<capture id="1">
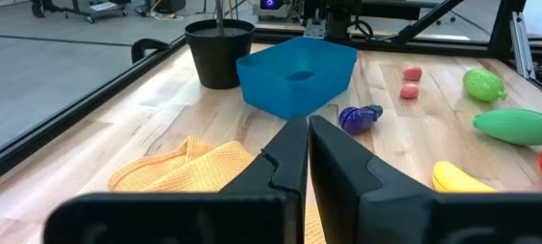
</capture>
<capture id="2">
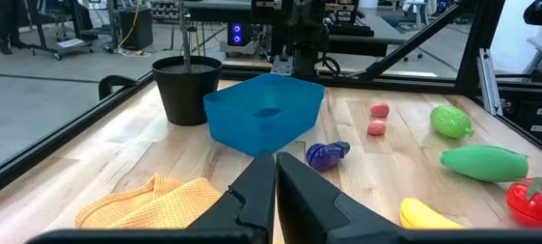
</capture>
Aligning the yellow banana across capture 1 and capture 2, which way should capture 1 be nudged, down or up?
down
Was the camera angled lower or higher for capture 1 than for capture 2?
lower
